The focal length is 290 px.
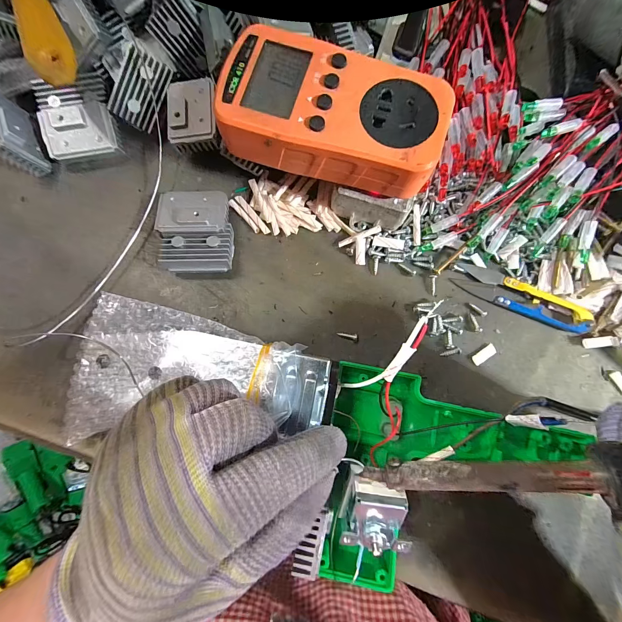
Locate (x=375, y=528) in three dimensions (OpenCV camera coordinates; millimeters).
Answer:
(34, 114, 153)

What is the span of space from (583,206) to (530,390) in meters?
0.135

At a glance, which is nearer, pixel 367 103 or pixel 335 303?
pixel 367 103

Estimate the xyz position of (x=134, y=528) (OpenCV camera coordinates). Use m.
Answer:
(-0.057, 0.070, 0.094)

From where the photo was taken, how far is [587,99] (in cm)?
20.0

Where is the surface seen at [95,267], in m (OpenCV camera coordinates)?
(-0.151, -0.031, 0.205)

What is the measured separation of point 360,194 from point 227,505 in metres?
0.179

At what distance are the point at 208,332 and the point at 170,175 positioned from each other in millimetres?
126

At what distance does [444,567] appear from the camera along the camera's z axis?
0.187 meters

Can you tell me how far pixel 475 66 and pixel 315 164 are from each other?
5.36 inches

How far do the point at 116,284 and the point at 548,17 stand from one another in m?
0.419

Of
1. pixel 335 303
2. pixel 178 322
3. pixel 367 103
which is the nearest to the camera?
pixel 367 103

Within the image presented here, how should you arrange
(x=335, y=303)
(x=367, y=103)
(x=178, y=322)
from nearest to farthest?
(x=367, y=103) → (x=178, y=322) → (x=335, y=303)

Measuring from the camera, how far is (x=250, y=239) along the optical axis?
217 mm

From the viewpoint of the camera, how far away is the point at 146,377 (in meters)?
0.179

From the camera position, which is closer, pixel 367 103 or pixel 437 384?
pixel 367 103

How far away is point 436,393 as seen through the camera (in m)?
0.205

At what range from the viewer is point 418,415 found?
18.7 cm

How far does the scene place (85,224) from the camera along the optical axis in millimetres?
212

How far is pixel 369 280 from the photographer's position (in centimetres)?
21.5

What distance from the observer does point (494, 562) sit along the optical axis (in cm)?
19.0

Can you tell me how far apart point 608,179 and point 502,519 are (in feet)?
0.779
